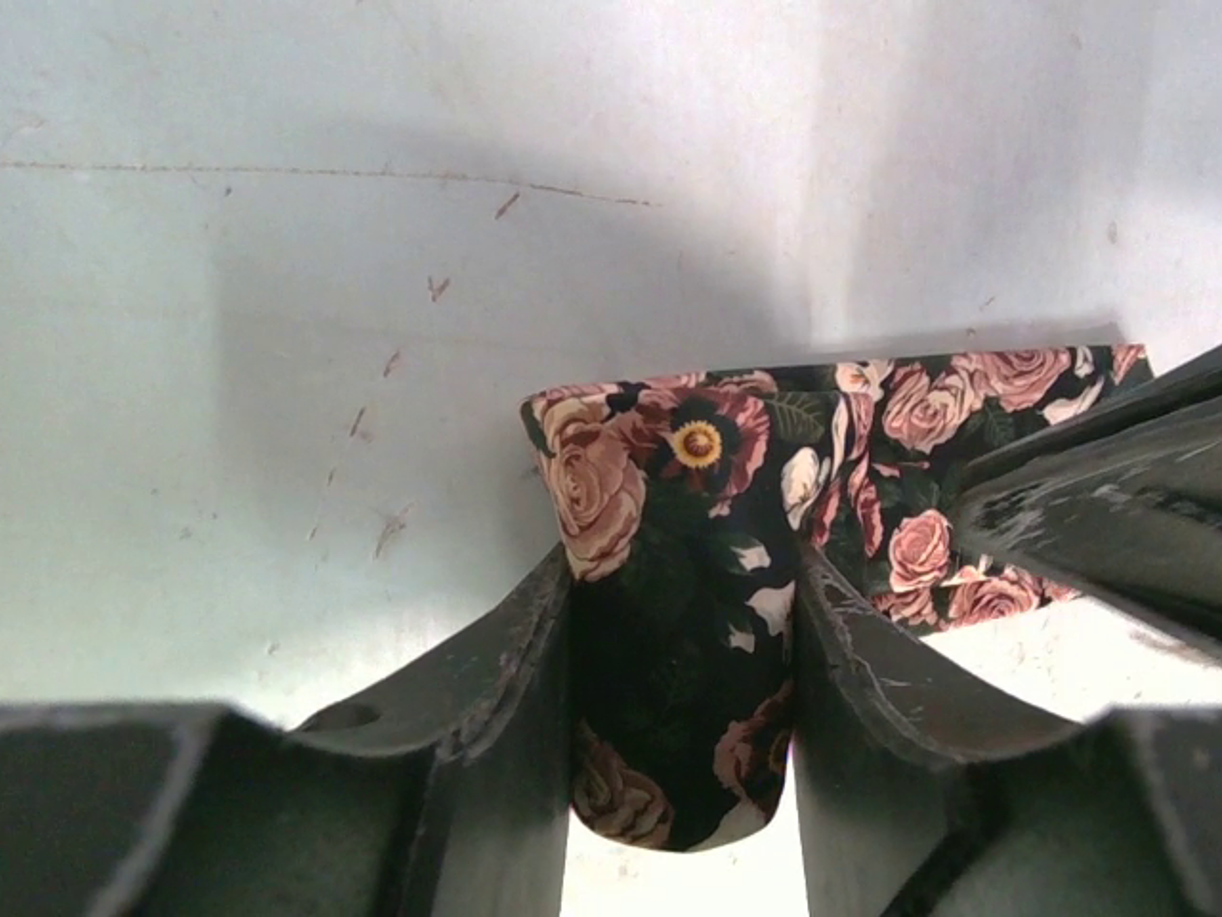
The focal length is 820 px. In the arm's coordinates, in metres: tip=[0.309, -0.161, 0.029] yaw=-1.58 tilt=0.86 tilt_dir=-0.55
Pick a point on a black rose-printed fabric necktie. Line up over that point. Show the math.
Black rose-printed fabric necktie: at (705, 467)
Where the gripper would land: (629, 529)
Error right in the image ~ -0.017 m (measured in the arm's xy plane; from this camera angle, the point appears right of the landing spot)
Error up in the image ~ 0.023 m
Image right, in the arm's axes = (cos(yaw), sin(yaw)) = (cos(-1.58), sin(-1.58)) = (-0.009, -1.000)
Image up, in the arm's axes = (-sin(yaw), cos(yaw)) = (1.000, -0.009)
Move = error right * image right + error up * image up = -0.017 * (-0.009, -1.000) + 0.023 * (1.000, -0.009) = (0.023, 0.017) m
New position = tip + move = (0.309, -0.161) + (0.023, 0.017) = (0.332, -0.144) m
Distance to move = sqrt(0.023**2 + 0.017**2) = 0.029 m
Lined up to begin with (within 0.02 m)? 0.029 >= 0.02, so no
